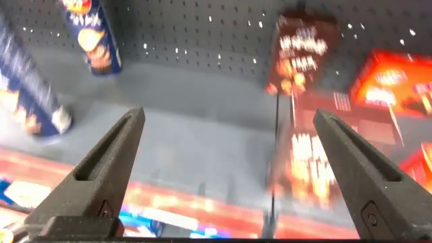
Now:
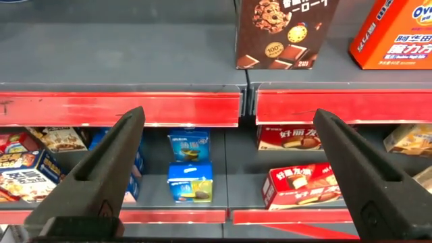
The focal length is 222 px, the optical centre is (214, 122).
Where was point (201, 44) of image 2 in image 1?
[240, 152]
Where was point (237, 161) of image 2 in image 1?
hidden
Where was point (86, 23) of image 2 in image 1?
[151, 109]
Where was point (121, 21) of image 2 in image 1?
[179, 112]
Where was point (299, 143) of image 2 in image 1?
hidden
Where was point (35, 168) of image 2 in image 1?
hidden
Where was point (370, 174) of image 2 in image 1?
on the gripper
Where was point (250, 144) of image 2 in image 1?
hidden
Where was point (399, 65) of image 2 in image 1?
hidden
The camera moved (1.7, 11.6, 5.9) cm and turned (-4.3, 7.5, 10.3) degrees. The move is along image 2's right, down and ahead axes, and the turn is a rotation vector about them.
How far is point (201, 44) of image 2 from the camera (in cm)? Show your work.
In image 1: (240, 152)
Lens distortion: small
With the camera's turn undone = (240, 152) rotated by (4.3, -7.5, -10.3) degrees = (214, 133)
Shift in y = 133 - 44 = 89 px
Pixels from centre = 133 - 122 = 11 px
Depth = (focal length * move down - pixels from centre * move ahead) / shift = (222 * 11.6 - 11 * 5.9) / 89 = (2575.2 - 64.9) / 89 = 2510.3 / 89 = 28.2 cm
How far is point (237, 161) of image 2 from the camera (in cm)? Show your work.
In image 1: hidden, so can't triangulate
Depth by eye: about 61.2 cm
